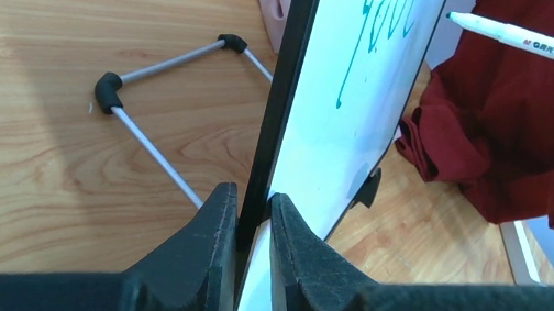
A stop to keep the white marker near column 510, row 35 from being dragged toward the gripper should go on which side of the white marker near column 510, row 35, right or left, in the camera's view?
left
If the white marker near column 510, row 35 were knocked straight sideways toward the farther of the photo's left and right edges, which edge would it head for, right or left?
left
